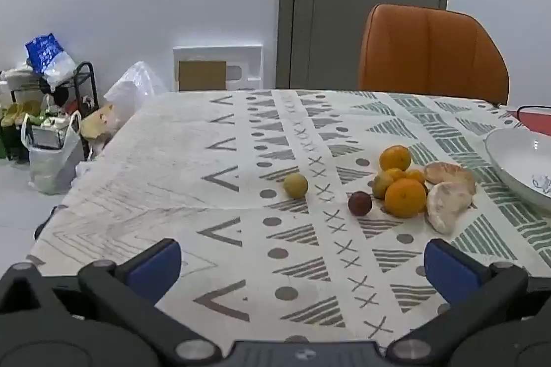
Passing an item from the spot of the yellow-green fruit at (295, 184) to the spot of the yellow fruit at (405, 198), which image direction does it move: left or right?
right

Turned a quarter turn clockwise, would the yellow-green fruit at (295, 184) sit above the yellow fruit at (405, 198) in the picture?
yes

